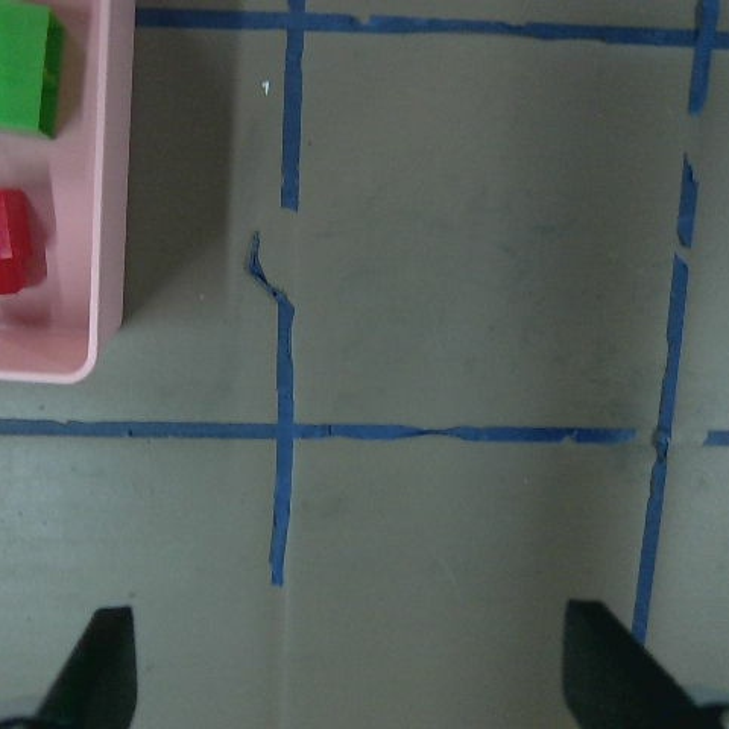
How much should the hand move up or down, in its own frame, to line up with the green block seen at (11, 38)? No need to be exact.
up: 21 cm
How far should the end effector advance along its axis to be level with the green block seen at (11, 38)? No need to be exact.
22 cm
